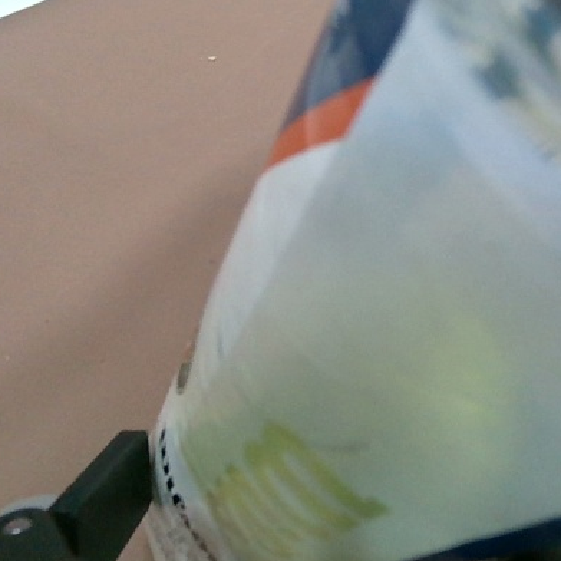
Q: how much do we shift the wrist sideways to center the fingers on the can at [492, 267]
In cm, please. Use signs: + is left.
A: -2.9
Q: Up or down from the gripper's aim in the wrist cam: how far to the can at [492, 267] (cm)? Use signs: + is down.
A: -6.9
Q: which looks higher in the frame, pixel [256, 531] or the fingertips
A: the fingertips
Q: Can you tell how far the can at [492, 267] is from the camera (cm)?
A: 7.2
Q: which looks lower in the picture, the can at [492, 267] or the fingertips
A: the fingertips
